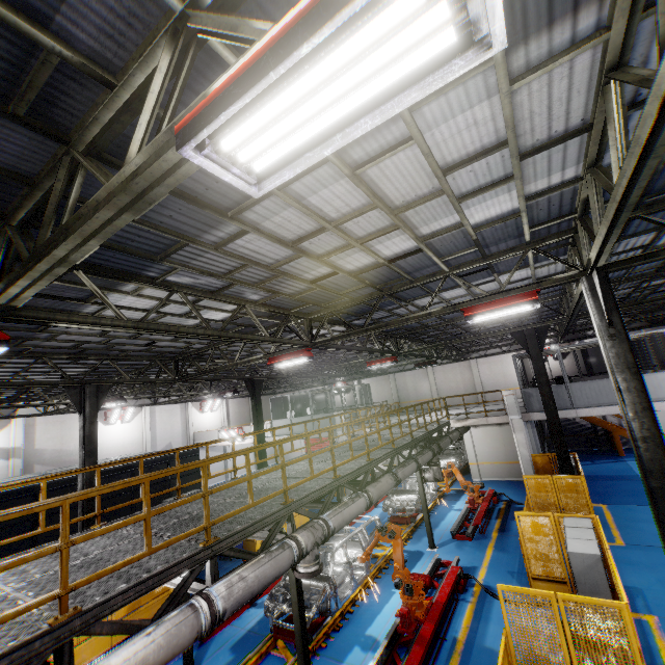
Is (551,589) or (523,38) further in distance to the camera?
(551,589)

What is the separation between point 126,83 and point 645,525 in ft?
62.6

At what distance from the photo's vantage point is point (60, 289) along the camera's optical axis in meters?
6.74

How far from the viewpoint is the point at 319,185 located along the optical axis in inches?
185

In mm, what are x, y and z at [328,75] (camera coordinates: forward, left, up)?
(1572, 17, 1216)

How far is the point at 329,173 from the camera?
176 inches

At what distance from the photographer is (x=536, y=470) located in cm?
1630

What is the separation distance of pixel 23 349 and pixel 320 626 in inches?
481

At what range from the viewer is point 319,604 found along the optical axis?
8.83 m

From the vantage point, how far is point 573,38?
3.12 meters

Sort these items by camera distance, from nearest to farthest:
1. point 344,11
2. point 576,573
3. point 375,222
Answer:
point 344,11 < point 375,222 < point 576,573

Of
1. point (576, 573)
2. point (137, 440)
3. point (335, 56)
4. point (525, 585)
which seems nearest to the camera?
point (335, 56)

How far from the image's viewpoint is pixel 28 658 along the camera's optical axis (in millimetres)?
3533

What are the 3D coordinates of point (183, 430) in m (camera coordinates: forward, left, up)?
(30.66, 13.75, -9.05)

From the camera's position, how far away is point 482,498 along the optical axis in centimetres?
1614

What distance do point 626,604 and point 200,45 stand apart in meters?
9.44

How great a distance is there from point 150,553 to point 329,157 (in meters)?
5.96

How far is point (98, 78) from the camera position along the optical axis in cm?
279

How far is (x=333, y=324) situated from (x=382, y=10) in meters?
11.3

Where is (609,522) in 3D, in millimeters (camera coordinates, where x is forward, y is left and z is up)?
(13156, -10957, -7503)

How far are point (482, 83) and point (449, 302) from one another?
9.65m

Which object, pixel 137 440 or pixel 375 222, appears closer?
pixel 375 222
